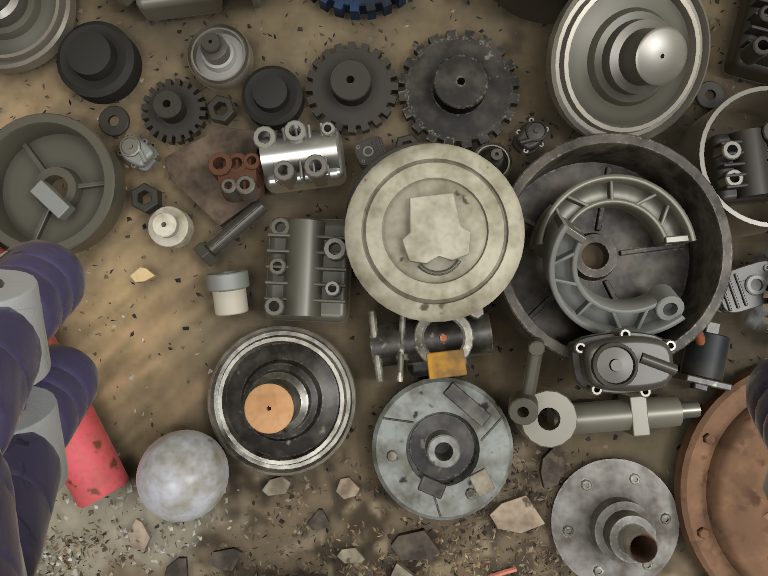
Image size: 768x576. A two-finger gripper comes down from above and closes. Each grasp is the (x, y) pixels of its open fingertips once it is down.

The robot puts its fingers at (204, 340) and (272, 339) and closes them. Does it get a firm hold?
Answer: No

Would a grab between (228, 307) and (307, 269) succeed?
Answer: No

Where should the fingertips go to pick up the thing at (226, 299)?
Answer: [[199, 299], [267, 291]]

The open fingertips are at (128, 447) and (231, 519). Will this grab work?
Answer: Yes

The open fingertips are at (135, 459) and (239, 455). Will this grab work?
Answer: Yes

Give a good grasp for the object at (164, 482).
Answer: [[154, 423], [220, 521]]

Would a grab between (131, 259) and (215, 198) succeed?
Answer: Yes

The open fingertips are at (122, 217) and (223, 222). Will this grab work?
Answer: No

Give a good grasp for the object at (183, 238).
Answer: [[158, 260], [186, 197]]

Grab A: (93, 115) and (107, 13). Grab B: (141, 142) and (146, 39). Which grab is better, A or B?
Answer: A

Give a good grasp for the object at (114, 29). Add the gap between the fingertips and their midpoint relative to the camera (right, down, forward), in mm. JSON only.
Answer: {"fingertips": [[44, 58], [155, 82]], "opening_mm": 88, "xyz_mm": [-216, -166, 478]}

